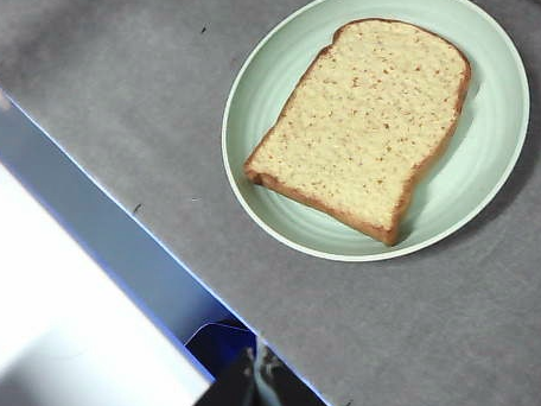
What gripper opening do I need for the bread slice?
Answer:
roughly 11.2 centimeters
